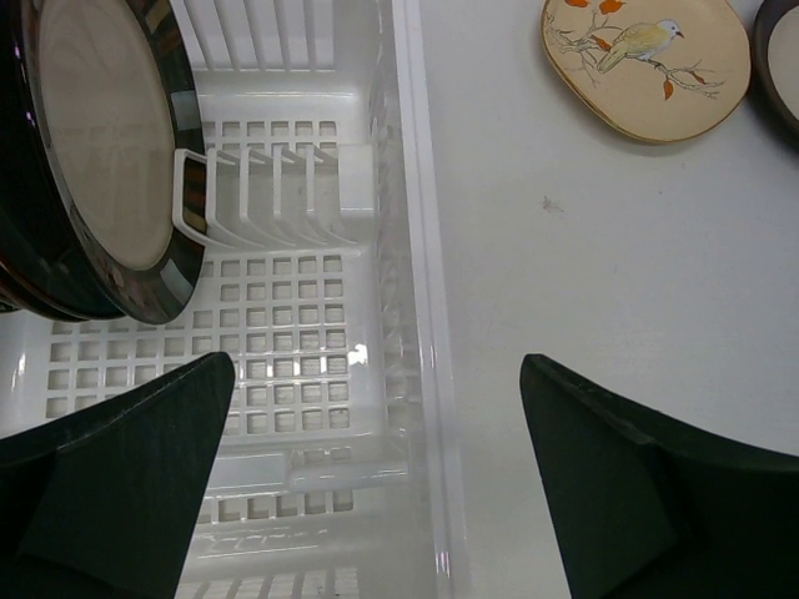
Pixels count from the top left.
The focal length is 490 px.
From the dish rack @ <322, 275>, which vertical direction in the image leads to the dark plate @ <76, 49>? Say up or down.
up
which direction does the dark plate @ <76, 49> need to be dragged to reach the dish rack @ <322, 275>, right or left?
right
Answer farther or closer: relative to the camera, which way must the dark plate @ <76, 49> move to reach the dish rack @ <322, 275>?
farther
